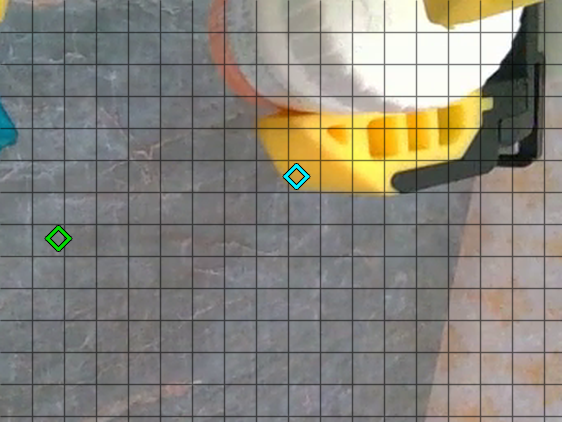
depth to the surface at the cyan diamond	179 mm
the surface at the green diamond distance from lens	356 mm
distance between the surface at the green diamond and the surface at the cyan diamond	221 mm
